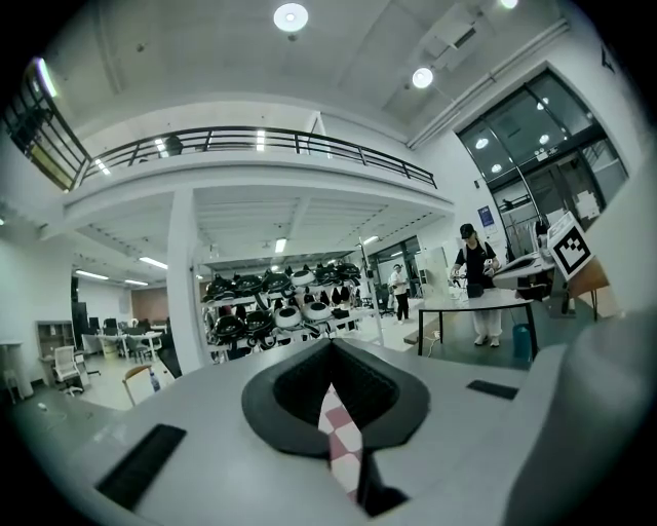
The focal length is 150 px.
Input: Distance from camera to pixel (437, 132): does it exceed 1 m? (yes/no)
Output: yes
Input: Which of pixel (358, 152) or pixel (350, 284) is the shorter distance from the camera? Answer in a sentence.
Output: That's pixel (350, 284).
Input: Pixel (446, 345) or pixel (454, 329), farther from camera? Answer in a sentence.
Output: It's pixel (454, 329).
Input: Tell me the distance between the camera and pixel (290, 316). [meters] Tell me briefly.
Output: Around 1.52 m.
